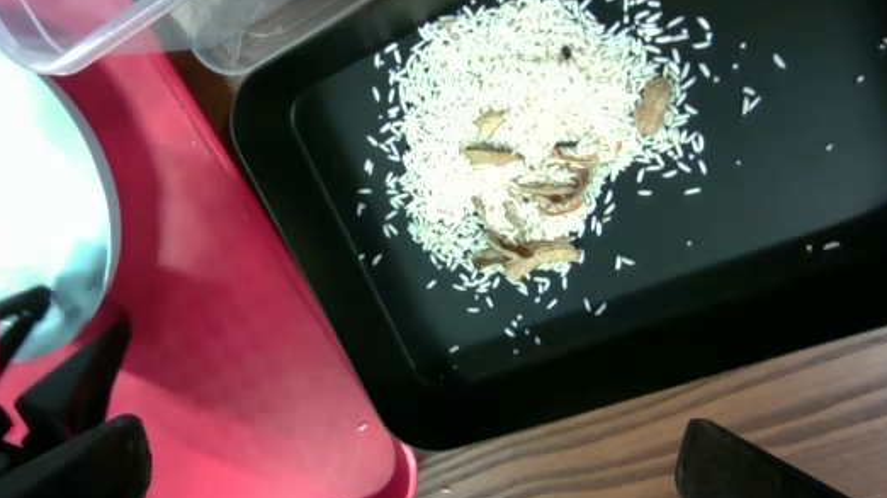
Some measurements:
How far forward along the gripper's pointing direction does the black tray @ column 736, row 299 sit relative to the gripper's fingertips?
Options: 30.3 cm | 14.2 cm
14.2 cm
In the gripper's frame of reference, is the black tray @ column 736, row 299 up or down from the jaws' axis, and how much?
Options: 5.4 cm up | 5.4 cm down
5.4 cm down
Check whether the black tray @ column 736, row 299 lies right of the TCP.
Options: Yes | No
Yes
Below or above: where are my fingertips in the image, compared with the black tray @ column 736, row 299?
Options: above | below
below
